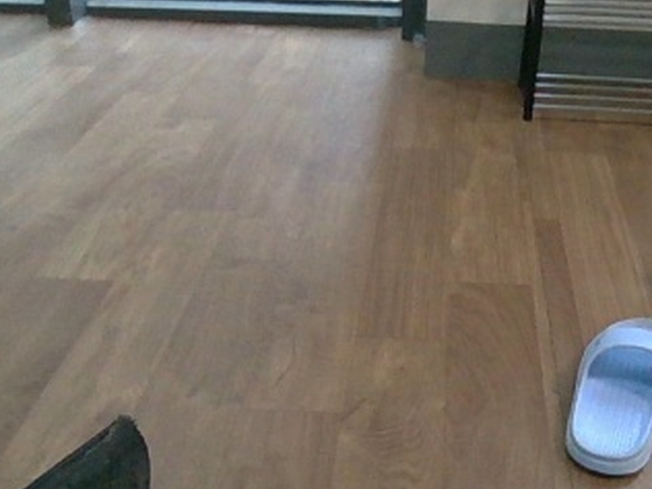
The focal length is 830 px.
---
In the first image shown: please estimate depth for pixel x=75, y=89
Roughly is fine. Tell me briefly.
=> The camera sees pixel x=75, y=89 at a depth of 166 cm.
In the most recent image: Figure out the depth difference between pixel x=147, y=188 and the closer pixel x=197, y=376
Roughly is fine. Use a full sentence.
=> The additional distance from the camera to pixel x=147, y=188, beyond pixel x=197, y=376, is 40 cm.
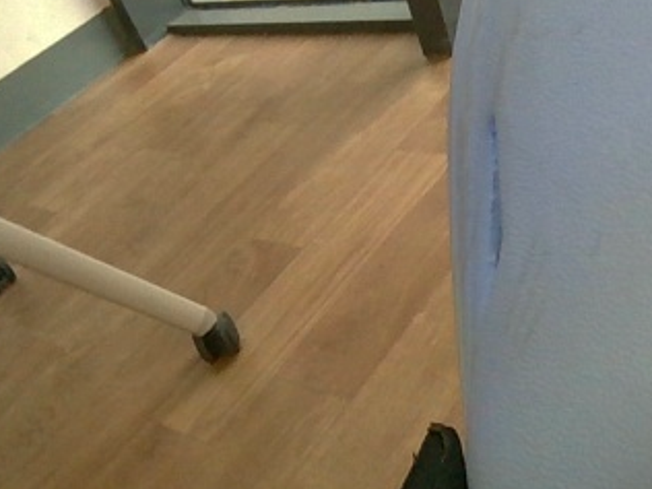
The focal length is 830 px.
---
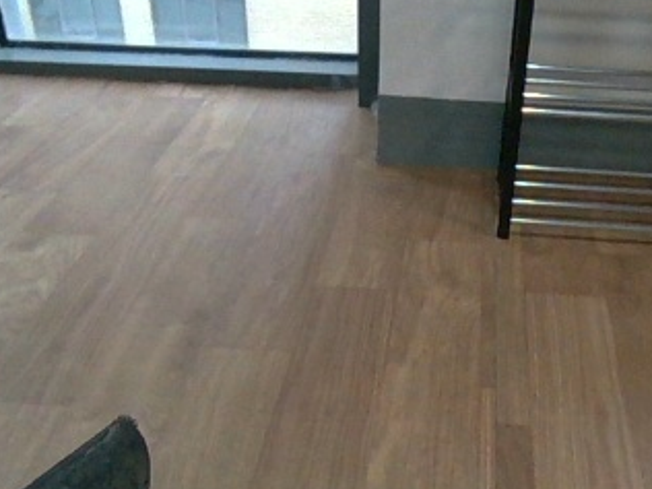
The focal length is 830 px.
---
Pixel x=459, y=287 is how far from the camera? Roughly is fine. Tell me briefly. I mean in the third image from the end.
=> Pixel x=459, y=287 is at a depth of 101 cm.
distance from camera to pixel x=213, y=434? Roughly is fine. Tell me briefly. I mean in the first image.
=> The picture puts pixel x=213, y=434 at a depth of 80 cm.
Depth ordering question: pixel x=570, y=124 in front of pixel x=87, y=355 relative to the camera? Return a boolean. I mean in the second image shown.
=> True
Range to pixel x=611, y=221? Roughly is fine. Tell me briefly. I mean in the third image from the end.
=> The distance between the lens and pixel x=611, y=221 is 114 cm.
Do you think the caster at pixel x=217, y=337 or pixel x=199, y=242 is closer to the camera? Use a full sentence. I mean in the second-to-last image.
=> Comparing the caster at pixel x=217, y=337 with pixel x=199, y=242, the nearer to the camera is the caster at pixel x=217, y=337.
